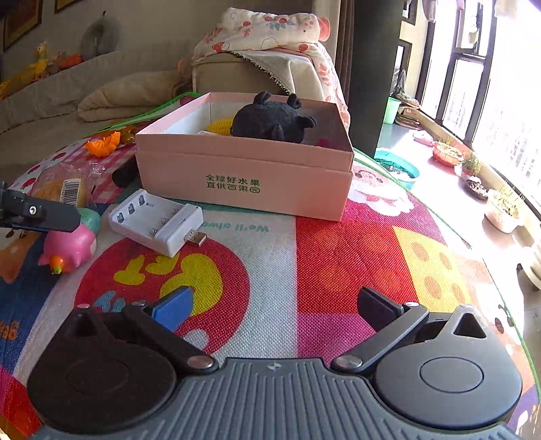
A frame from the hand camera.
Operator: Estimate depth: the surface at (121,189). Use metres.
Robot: 0.249m
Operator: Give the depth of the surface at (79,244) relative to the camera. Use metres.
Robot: 0.148m
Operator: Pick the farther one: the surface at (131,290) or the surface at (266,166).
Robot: The surface at (266,166)
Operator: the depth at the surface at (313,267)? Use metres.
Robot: 0.182m
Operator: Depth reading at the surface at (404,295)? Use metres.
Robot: 0.167m
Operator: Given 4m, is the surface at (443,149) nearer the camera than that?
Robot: Yes
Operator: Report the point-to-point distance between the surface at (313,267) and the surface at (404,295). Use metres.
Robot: 0.073m
